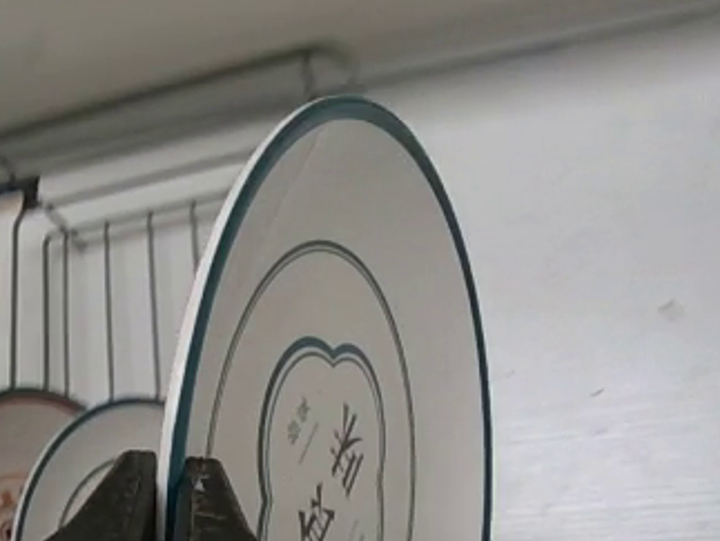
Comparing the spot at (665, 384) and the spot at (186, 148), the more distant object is the spot at (186, 148).
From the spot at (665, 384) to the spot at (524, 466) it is 83 millimetres.
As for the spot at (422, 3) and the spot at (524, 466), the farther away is the spot at (422, 3).
